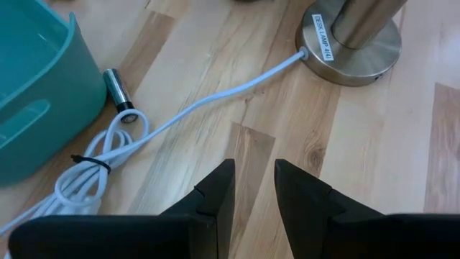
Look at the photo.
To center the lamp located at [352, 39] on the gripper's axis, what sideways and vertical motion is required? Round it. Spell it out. right: four inches; up: two inches
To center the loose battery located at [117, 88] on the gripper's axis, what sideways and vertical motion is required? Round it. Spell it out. left: four inches; up: one inch
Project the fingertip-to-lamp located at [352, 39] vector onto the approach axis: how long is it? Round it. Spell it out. five inches
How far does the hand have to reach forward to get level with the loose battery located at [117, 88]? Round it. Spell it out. four inches
